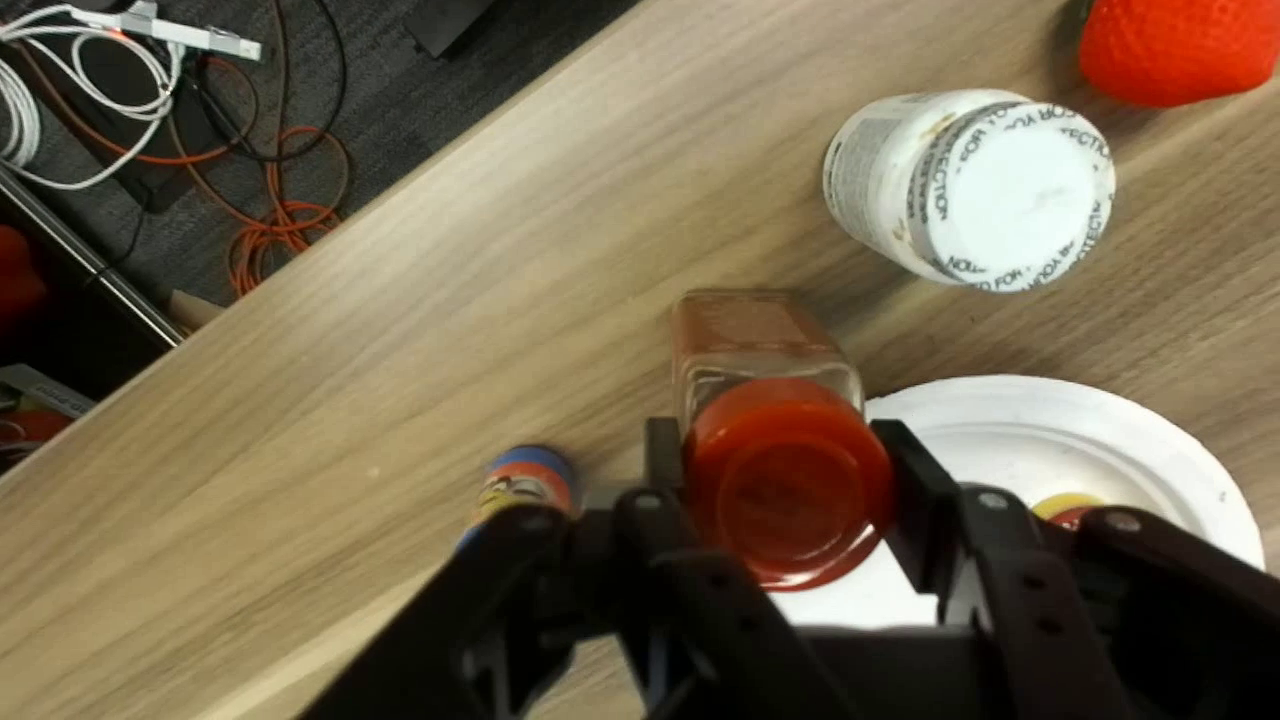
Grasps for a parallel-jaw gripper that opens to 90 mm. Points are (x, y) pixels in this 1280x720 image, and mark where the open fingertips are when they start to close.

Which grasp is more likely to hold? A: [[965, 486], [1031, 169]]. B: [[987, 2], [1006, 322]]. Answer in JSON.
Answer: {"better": "B", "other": "finger_hits_object"}

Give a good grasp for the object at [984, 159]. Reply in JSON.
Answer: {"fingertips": [[908, 311], [1001, 45]]}

